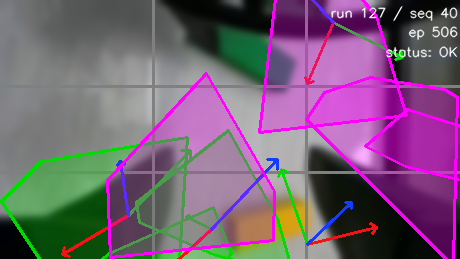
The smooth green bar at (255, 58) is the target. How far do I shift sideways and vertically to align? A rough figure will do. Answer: right: 2 cm / up: 2 cm
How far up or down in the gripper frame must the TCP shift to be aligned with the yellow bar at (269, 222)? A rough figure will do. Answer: down: 10 cm
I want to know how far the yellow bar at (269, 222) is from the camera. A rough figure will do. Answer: 22 cm
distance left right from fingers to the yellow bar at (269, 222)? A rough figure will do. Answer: right: 4 cm
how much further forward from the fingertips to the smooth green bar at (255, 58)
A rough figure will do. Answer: 12 cm
